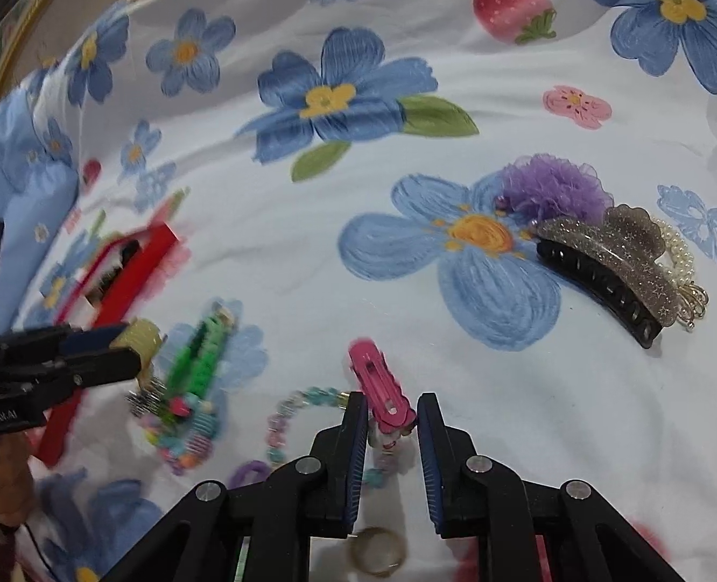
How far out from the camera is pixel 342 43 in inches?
15.19

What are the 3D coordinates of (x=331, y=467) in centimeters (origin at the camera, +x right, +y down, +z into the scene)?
(-0.8, 4.6, 7.8)

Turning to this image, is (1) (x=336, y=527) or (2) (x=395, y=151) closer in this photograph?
(1) (x=336, y=527)

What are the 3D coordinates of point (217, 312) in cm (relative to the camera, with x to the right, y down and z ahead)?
(-10.1, 1.4, 22.2)

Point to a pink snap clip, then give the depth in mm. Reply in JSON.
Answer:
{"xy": [382, 389], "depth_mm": 125}

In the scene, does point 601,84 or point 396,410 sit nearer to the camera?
point 396,410

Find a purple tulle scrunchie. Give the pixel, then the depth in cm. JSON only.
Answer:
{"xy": [555, 184], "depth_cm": 17.5}

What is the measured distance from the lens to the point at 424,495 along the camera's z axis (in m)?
0.119

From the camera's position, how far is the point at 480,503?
0.063m

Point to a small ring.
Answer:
(377, 550)

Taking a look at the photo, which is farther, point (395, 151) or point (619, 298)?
point (395, 151)

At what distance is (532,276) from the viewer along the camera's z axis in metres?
0.158

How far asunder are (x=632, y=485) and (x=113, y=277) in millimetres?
490

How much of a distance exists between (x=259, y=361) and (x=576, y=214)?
21.0cm

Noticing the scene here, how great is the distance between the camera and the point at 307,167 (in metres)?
0.314

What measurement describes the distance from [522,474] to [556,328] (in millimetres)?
71

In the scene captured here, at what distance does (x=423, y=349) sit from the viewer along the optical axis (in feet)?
0.523

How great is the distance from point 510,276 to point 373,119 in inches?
10.19

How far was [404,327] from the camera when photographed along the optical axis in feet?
0.559

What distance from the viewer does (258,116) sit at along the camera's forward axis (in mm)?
439
